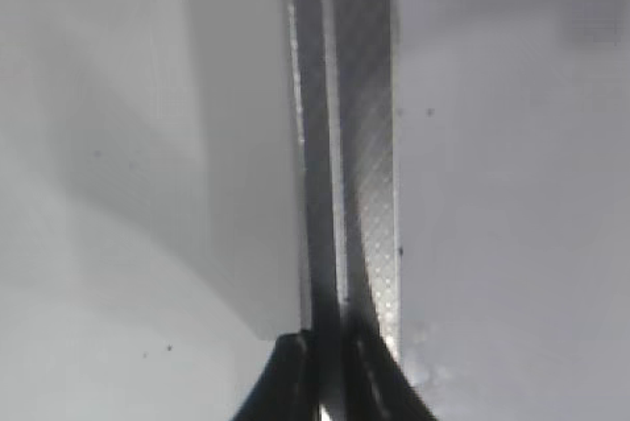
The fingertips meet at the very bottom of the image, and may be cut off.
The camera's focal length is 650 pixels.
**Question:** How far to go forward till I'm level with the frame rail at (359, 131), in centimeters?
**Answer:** 0.9 centimeters

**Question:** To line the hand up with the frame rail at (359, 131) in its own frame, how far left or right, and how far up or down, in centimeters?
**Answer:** right 0.4 centimeters, then up 5.0 centimeters

